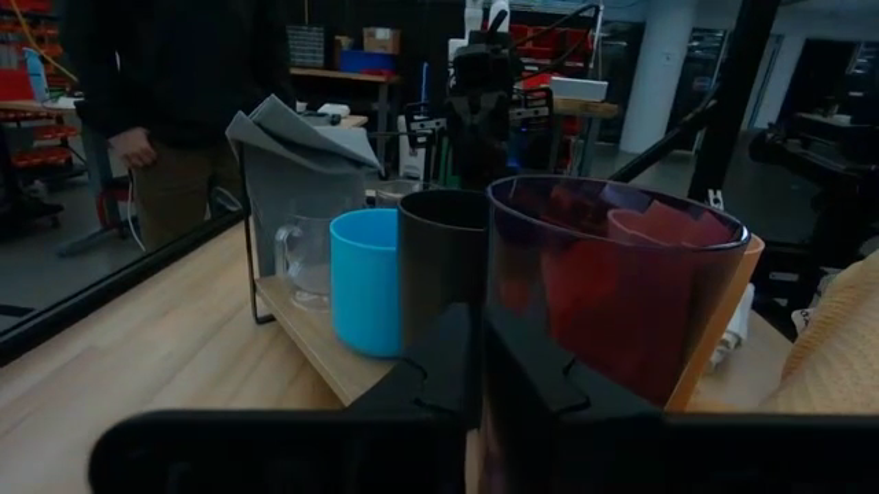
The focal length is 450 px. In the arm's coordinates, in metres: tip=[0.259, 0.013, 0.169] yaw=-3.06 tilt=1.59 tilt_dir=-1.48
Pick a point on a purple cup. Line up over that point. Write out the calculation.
Purple cup: at (604, 290)
Going straight down, the gripper lands: below the picture
Error right in the picture ≈ 0.038 m
Error up in the picture ≈ 0.026 m
Picture right, in the arm's axes = (cos(yaw), sin(yaw)) = (cos(-3.06), sin(-3.06)) = (-0.997, -0.082)
Picture up, in the arm's axes = (-sin(yaw), cos(yaw)) = (0.082, -0.997)
Move = error right * picture right + error up * picture up = 0.038 * (-0.997, -0.082) + 0.026 * (0.082, -0.997) = (-0.036, -0.029) m
Goal = tip + move = (0.259, 0.013) + (-0.036, -0.029) = (0.223, -0.016) m
Distance to move = sqrt((-0.036)^2 + (-0.029)^2) = 0.046 m
Lined up to begin with (within 0.02 m)? 0.046 >= 0.02, so no
